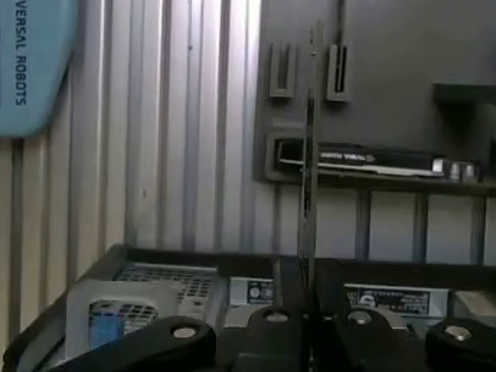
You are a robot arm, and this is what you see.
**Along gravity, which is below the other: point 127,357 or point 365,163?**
Point 365,163.

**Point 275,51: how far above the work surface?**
0.03 m.

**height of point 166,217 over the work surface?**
0.00 m.

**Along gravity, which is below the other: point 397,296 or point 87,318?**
Point 397,296.

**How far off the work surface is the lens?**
0.39 m.

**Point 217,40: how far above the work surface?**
0.00 m.

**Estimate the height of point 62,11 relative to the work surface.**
0.04 m.

